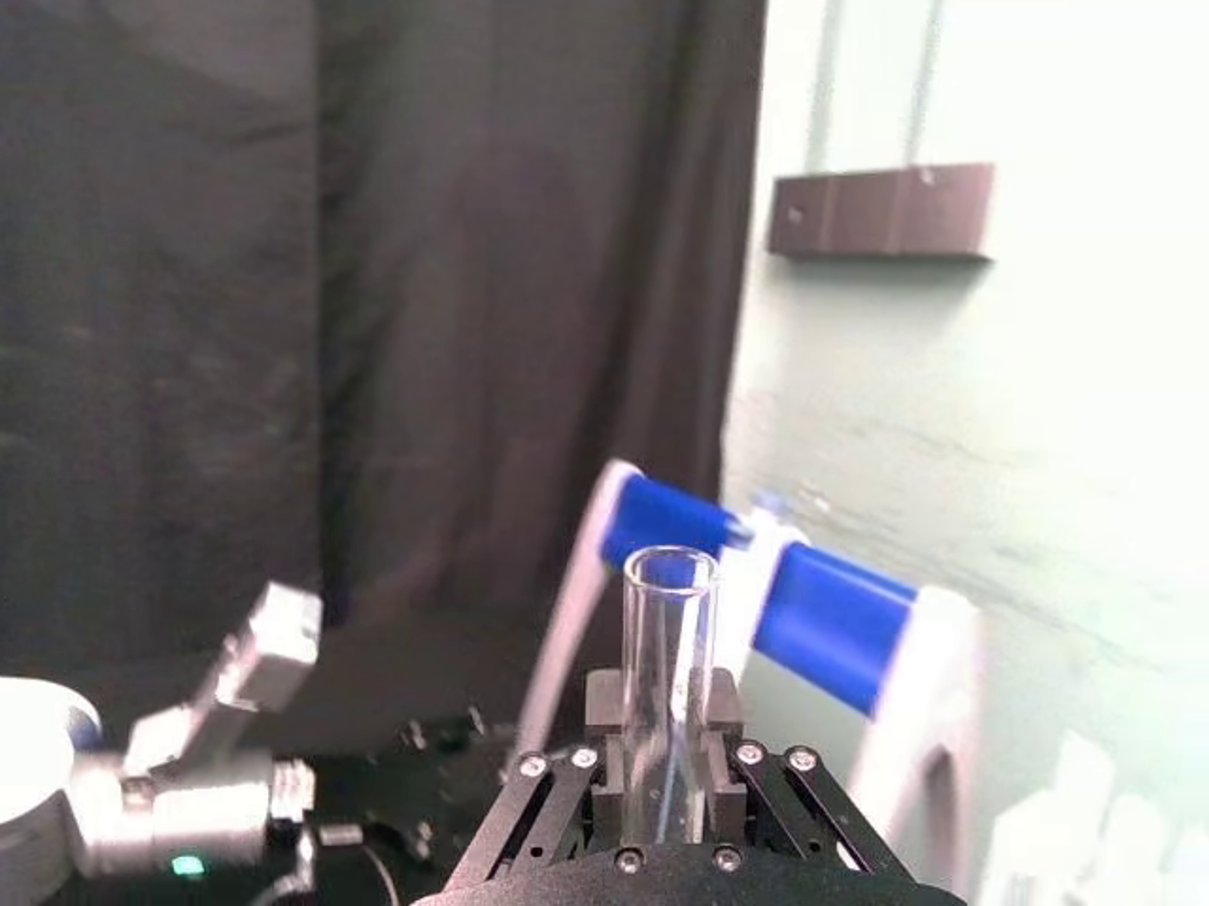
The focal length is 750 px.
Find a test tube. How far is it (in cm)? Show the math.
Pixel: (665, 697)
Edge pixels: (623, 694), (706, 696)
Apparent size = sqrt((706 - 623)^2 + (696 - 694)^2) = 83 px
Actual size ≈ 1.5 cm
Depth = focal length * actual size / apparent size = 750 * 1.5 / 83 = 13.6 cm
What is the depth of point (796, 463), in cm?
92.5
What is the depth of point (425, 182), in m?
0.765
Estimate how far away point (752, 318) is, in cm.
96.0
